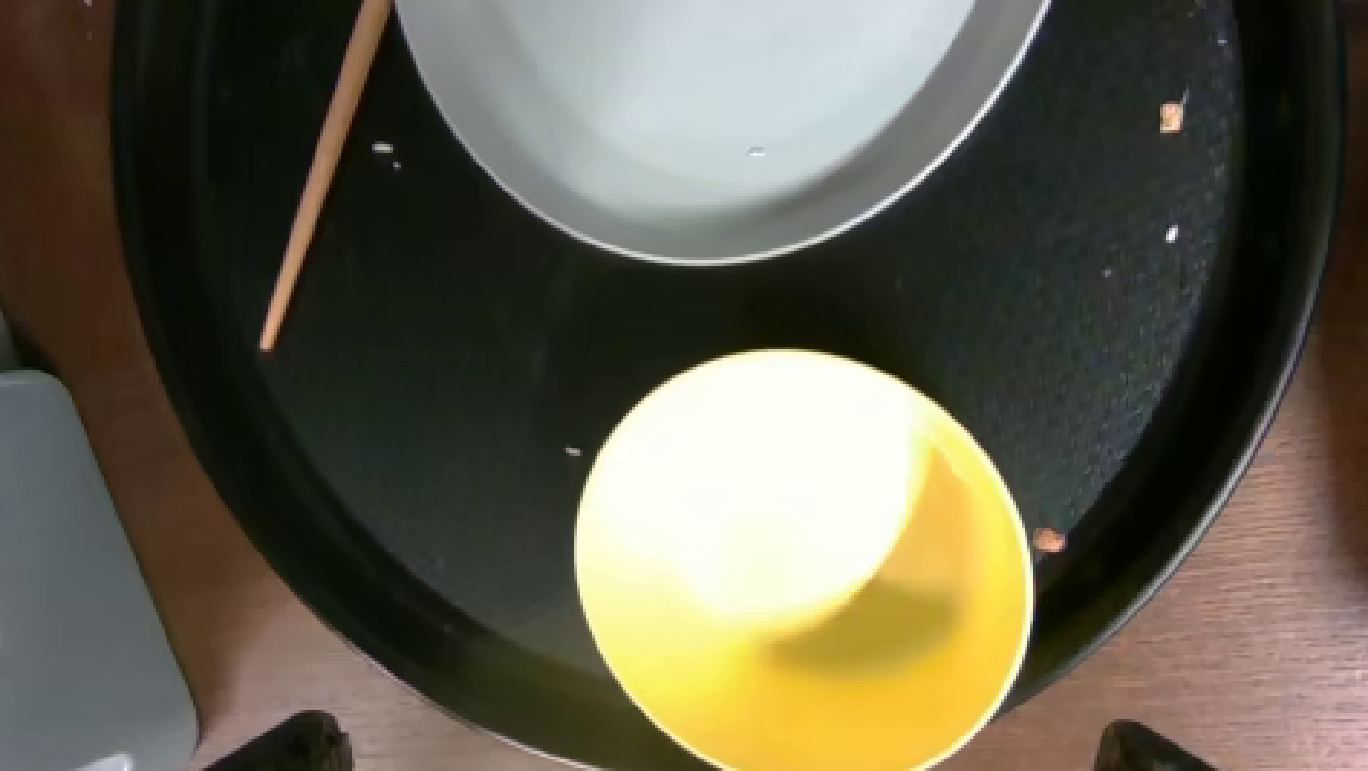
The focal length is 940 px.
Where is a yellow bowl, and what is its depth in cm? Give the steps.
Pixel: (800, 550)
Edges: (578, 571), (1028, 571)
Apparent size = 1028 − 578 = 450 px
Actual size ≈ 12.9 cm
Distance from the camera = focal length × actual size ÷ apparent size = 940 × 12.9 ÷ 450 = 26.9 cm
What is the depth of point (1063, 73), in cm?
23.8
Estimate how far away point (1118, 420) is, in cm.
25.2
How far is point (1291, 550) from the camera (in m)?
0.248
